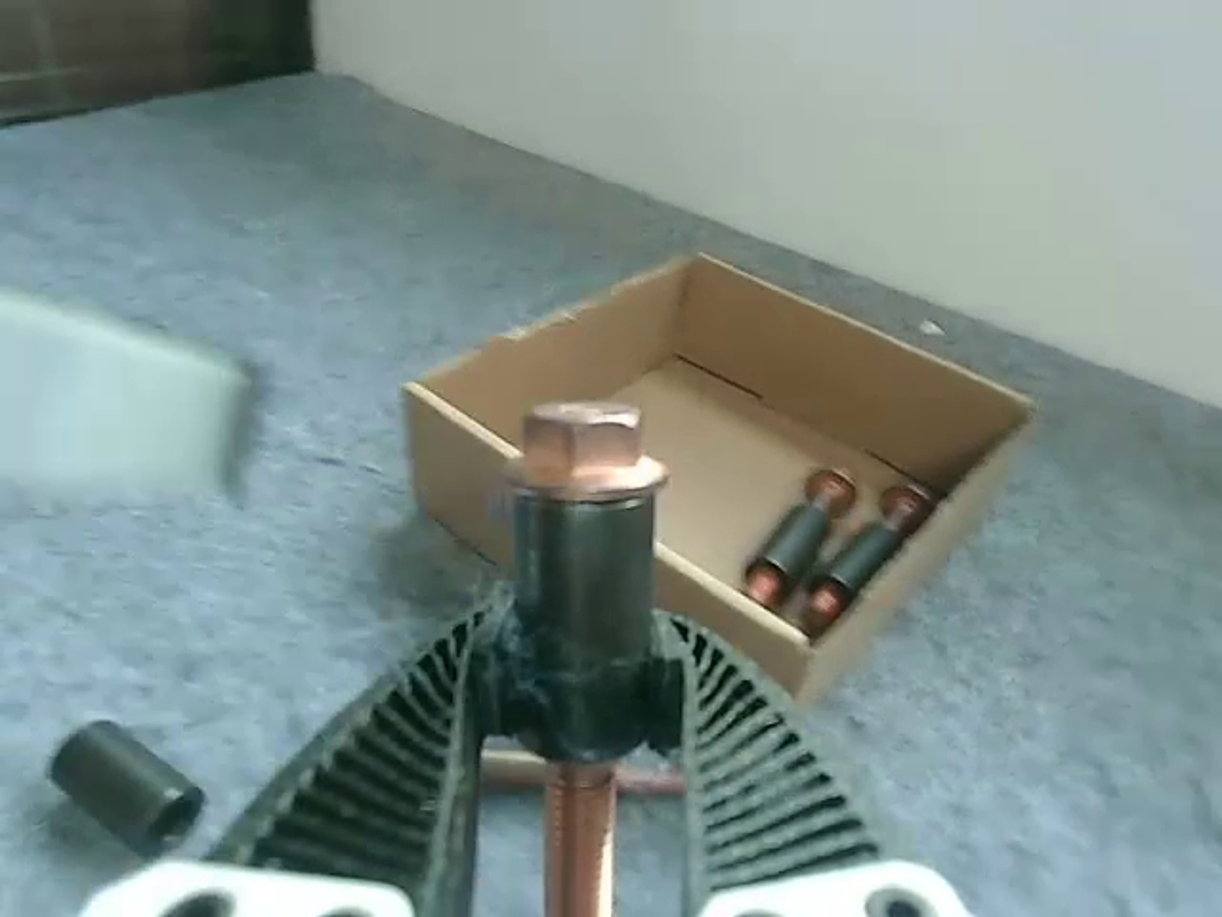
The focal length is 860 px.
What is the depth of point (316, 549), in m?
0.28
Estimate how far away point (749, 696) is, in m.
0.10
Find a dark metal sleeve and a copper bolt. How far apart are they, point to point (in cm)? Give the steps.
Dark metal sleeve: pixel (134, 793), depth ≈ 19.8 cm
Copper bolt: pixel (579, 889), depth ≈ 10.9 cm
Difference in the image plane ≈ 11.0 cm
Depth difference = 19.8 - 10.9 = 8.9 cm
Total distance = √(difference in the image plane² + depth difference²) = √(11.0² + 8.9²) = 14.1 cm
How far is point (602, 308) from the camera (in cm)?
33.3
